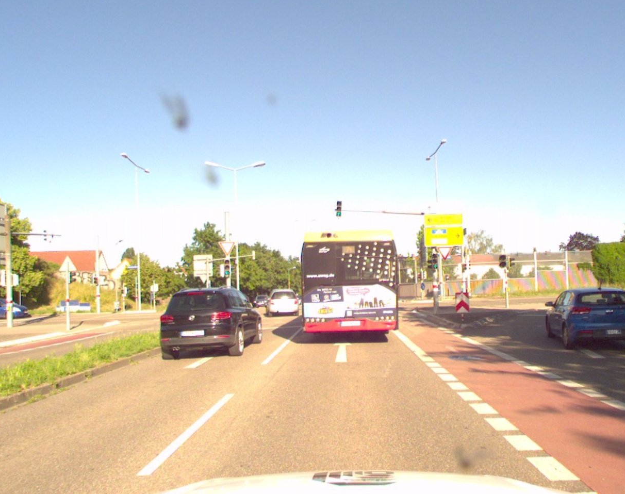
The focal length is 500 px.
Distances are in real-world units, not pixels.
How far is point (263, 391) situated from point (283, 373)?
1503mm

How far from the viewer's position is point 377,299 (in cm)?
1268

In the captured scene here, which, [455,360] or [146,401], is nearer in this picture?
[146,401]

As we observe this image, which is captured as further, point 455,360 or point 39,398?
point 455,360

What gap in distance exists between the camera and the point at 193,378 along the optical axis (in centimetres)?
902

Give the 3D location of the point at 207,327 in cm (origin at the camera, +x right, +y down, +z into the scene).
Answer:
(-225, 176, 1109)

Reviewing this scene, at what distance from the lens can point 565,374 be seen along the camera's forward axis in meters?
8.09

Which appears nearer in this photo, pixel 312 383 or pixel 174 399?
pixel 174 399

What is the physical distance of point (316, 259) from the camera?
12.9 m

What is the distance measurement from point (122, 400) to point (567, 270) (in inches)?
2410

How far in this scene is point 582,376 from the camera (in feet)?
25.8

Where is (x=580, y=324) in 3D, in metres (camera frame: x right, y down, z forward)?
(5.99, 1.70, 10.62)

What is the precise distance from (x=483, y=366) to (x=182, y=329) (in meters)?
6.40

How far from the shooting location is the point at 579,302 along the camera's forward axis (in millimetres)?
10860

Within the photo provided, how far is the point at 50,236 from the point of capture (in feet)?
113

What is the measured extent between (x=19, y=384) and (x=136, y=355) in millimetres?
3918

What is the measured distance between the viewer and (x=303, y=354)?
1133cm

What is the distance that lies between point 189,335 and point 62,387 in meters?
2.89

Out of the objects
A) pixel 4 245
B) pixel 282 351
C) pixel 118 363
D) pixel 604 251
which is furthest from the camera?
pixel 604 251

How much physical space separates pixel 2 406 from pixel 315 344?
7497 mm

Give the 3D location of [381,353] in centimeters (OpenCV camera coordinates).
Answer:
(161, 241, 1114)

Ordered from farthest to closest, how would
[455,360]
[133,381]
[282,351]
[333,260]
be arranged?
[333,260], [282,351], [455,360], [133,381]

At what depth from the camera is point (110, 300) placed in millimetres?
64359
